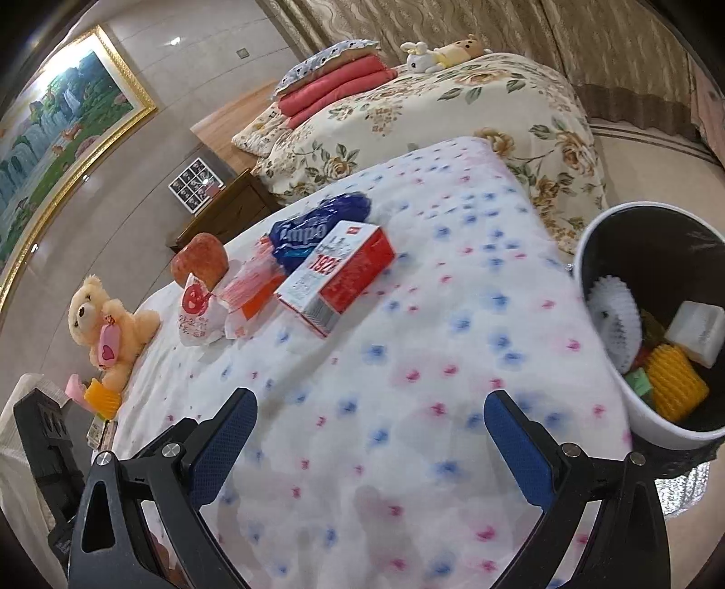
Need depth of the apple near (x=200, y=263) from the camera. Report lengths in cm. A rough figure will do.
33cm
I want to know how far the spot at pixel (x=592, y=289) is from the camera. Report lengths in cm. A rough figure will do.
18cm
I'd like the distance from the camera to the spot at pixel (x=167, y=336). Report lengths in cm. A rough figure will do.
37cm
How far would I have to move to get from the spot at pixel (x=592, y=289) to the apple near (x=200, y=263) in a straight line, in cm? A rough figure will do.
45cm
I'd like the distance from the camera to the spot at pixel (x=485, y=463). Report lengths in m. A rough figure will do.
0.10m
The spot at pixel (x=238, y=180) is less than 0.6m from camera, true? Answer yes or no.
No
